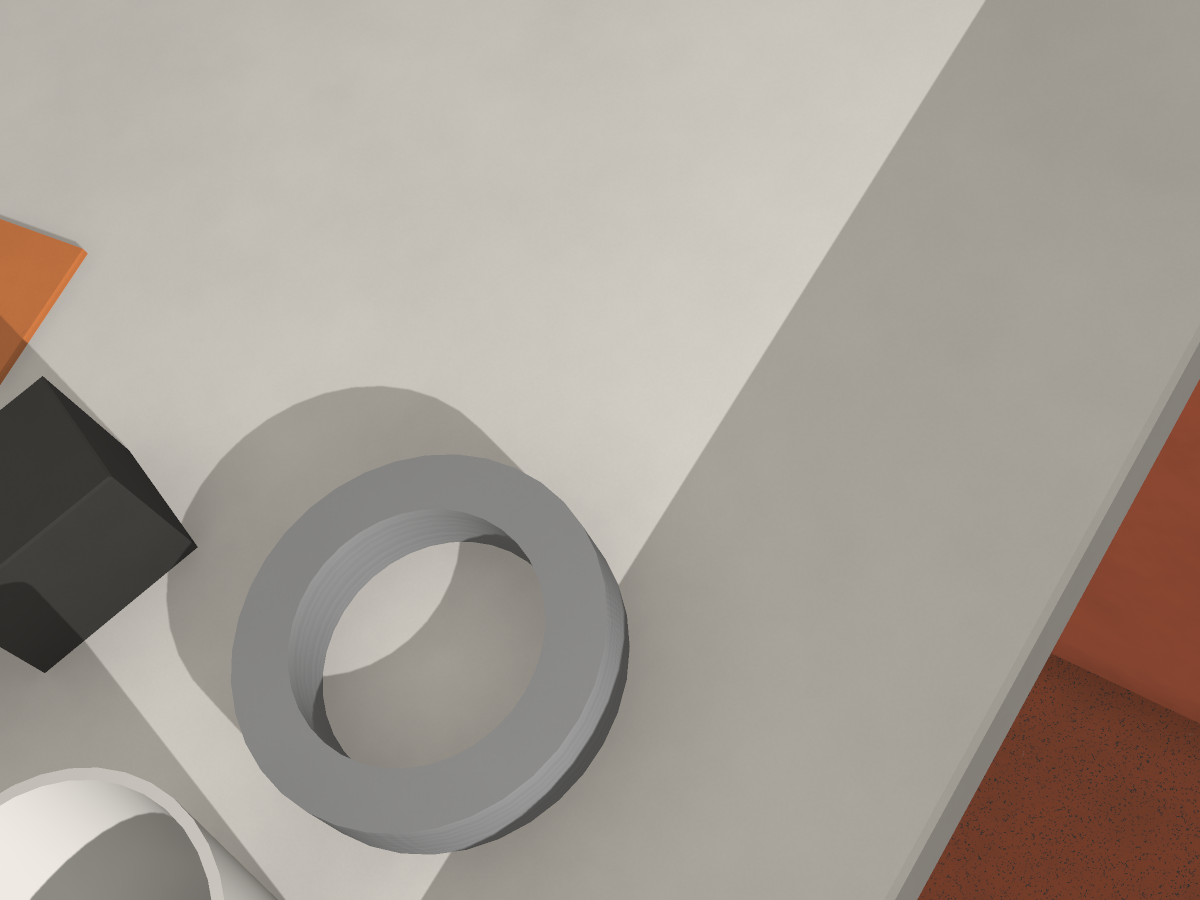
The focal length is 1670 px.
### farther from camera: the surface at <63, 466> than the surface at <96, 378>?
No

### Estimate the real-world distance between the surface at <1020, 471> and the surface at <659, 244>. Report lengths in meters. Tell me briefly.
0.138 m or so.

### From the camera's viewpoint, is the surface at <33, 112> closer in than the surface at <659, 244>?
No

